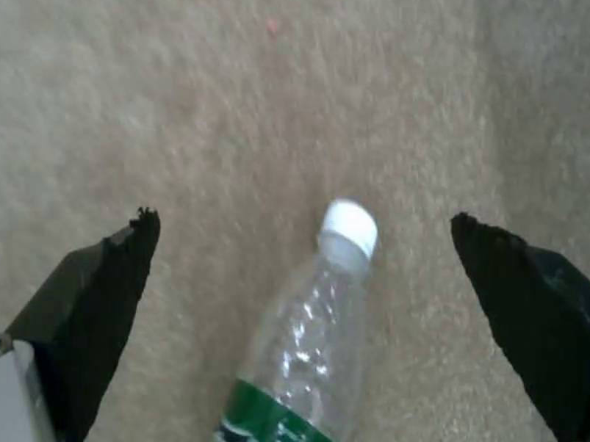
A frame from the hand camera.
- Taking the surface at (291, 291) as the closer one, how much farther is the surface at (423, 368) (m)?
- approximately 0.034 m
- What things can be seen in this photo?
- A clear plastic bottle with a white cap and green label, a carpet-like floor, and two dark gripper fingers.
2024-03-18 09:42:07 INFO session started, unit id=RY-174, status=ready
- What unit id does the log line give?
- RY-174
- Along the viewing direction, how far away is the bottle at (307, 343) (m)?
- approximately 0.189 m
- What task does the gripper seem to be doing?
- Reaching to pick something up off the floor
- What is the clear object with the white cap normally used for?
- Holding drinks
